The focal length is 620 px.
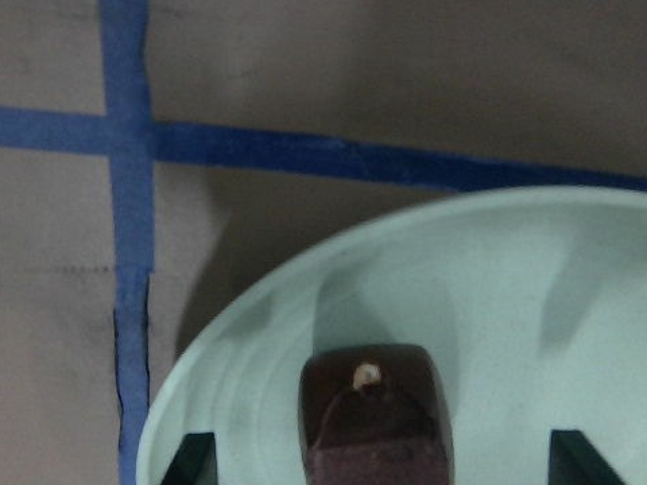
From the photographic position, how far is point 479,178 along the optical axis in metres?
0.15

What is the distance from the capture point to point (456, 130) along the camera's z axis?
0.468ft

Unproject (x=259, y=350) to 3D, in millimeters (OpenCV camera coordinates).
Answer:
(-17, 29, 169)

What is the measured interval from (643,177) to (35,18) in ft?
0.47

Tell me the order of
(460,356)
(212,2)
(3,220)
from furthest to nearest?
(460,356)
(3,220)
(212,2)

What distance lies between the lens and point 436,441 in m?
0.14

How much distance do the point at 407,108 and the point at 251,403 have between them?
9.7 centimetres

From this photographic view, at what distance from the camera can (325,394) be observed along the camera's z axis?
0.462ft

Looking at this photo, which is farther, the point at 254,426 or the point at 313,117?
the point at 254,426

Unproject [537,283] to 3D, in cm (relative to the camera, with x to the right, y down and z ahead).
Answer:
(5.6, 1.1, 16.4)

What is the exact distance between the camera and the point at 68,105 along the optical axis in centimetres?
13.9

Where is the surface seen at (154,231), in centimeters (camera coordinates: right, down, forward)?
(-4.2, -0.3, 15.6)

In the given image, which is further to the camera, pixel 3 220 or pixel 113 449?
pixel 113 449

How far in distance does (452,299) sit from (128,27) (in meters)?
0.10

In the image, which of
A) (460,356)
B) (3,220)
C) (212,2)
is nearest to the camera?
(212,2)

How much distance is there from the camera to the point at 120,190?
150 millimetres

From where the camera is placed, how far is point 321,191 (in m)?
0.15

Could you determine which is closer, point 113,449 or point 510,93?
point 510,93

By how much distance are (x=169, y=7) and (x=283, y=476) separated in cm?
14.6

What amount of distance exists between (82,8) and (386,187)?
0.08m

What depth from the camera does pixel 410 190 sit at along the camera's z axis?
15.1 centimetres

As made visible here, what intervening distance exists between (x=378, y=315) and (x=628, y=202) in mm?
70

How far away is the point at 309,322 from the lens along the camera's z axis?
0.17 metres
